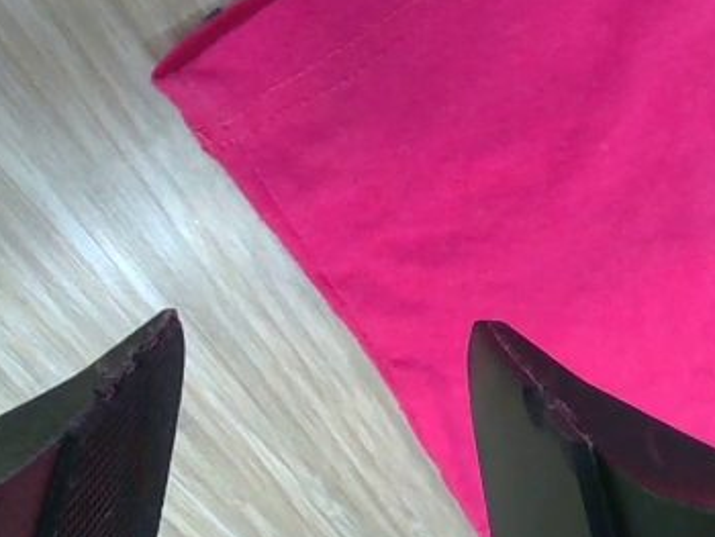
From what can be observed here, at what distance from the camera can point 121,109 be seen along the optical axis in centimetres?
16.1

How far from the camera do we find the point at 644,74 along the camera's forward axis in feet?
0.597

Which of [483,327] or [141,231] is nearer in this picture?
[483,327]

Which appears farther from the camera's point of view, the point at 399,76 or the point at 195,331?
the point at 195,331

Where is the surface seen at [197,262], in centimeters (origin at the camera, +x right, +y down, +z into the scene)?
(-3.8, -0.2, 18.8)

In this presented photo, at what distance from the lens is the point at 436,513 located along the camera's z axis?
27.0cm

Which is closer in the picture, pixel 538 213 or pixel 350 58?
pixel 350 58

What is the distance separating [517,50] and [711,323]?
4.63 inches

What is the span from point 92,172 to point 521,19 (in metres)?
0.096

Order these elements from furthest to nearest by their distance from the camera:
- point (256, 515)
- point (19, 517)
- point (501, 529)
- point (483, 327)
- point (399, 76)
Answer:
1. point (256, 515)
2. point (399, 76)
3. point (483, 327)
4. point (501, 529)
5. point (19, 517)

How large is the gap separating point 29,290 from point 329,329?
0.074m

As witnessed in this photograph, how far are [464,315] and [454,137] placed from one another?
0.177ft

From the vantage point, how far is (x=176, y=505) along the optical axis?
0.781 ft

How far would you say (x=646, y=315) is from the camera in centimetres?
23.2

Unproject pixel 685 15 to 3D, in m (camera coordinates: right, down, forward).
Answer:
(0.072, -0.056, 0.175)

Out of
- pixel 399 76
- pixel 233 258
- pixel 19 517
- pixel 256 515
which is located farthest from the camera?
pixel 256 515

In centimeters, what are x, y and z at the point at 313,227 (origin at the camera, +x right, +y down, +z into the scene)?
(-1.0, -1.0, 18.7)

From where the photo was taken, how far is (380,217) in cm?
19.0

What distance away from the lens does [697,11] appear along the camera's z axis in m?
0.175

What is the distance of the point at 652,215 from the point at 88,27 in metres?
0.145

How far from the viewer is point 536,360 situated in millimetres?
123

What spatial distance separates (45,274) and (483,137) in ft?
0.342

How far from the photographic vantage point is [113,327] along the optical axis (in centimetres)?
19.4
